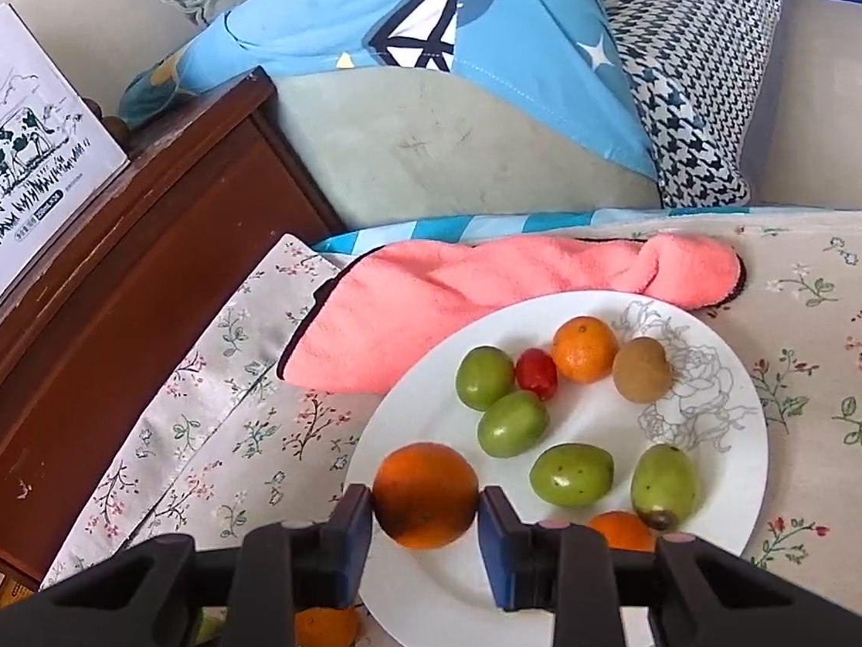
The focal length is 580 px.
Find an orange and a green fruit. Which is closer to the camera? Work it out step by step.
Orange: pixel (585, 344), depth ~ 26.5 cm
Green fruit: pixel (568, 473), depth ~ 22.7 cm
Compare the depths: 22.7 < 26.5
Answer: green fruit
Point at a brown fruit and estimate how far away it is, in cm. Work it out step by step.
Location: (642, 369)
Opposite edges: (628, 342), (654, 401)
Size in the image = sqrt((654 - 628)**2 + (401 - 342)**2) = 64 px
Real size ~ 2.9 cm
Distance = focal length * real size / size in the image = 580 * 2.9 / 64 = 26.3 cm
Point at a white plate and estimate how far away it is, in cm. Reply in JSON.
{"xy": [431, 599], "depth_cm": 23.6}
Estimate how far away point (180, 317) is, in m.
0.453
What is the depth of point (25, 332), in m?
0.343
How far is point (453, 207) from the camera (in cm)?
47.9
